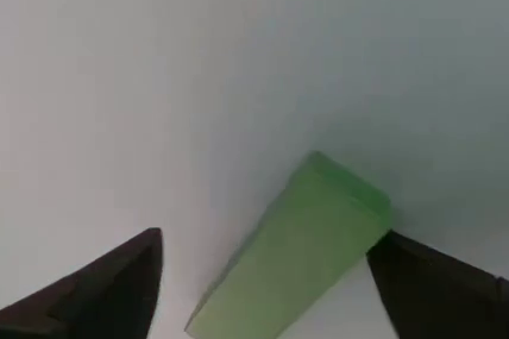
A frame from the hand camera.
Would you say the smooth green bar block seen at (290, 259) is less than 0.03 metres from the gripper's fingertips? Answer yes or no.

yes

